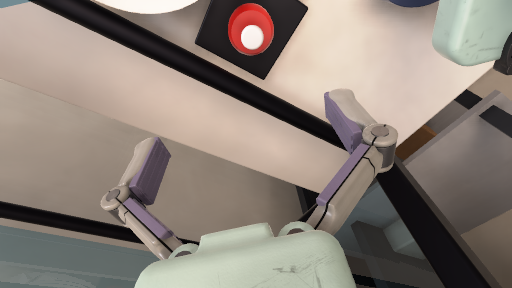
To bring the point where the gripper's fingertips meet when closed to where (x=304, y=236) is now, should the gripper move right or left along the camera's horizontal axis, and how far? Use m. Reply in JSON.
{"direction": "right", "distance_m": 0.020}

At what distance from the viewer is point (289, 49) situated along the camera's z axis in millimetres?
413

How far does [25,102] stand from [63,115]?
0.516 ft

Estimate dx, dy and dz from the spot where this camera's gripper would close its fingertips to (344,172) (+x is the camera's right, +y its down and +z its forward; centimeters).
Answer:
(3.8, 2.0, -5.1)

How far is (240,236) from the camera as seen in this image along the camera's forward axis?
0.063m

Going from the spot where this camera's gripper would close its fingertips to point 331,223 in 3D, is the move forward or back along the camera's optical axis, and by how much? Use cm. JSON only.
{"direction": "back", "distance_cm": 5.9}

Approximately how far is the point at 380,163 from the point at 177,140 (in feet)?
1.618

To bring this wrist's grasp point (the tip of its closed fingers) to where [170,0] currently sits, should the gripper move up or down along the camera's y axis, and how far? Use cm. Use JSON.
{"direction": "up", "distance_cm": 16.1}

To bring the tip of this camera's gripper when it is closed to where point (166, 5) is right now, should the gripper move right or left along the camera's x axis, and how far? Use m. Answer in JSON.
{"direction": "left", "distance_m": 0.100}

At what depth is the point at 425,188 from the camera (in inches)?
33.07

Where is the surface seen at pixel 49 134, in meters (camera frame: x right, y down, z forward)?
(-0.950, -0.044, 1.061)

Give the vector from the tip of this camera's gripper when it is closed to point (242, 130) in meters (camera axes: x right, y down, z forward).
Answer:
(-0.022, -0.020, 0.390)

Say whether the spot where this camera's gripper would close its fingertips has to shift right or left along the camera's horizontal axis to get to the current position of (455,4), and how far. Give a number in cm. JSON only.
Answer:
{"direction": "right", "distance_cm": 20.4}

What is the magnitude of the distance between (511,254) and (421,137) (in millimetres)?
664

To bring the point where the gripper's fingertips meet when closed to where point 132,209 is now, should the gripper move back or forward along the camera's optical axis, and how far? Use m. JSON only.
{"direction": "back", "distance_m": 0.038}

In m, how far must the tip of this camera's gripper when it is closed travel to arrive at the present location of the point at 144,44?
0.262

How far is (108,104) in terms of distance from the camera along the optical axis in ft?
1.497

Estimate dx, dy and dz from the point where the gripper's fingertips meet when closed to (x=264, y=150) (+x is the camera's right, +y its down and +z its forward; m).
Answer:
(0.029, 0.026, 0.432)

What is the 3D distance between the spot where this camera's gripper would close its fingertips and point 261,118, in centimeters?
37.6

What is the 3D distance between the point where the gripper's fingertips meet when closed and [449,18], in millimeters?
262
